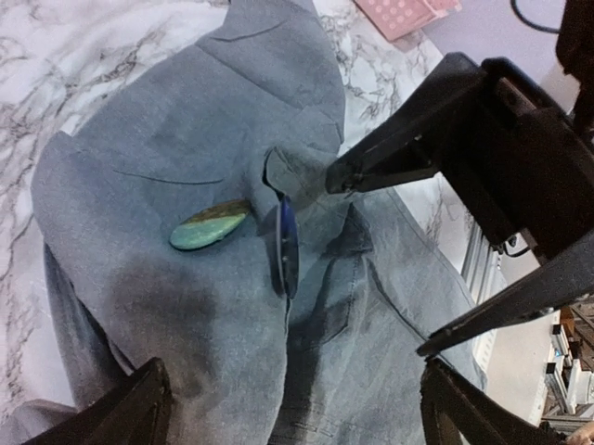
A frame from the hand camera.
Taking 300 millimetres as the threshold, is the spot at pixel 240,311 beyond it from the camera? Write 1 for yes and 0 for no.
0

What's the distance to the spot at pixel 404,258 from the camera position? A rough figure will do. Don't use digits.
two hundred eighty-seven millimetres

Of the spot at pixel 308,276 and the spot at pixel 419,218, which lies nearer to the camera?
the spot at pixel 308,276

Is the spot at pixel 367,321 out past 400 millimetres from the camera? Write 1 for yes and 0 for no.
0

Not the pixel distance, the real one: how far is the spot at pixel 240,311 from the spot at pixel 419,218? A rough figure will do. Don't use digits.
two hundred fifty-five millimetres

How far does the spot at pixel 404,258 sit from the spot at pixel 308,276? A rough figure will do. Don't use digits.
one hundred nineteen millimetres

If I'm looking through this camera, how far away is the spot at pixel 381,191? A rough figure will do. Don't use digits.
two hundred eighty-seven millimetres

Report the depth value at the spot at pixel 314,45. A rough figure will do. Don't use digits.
two hundred fifty-six millimetres

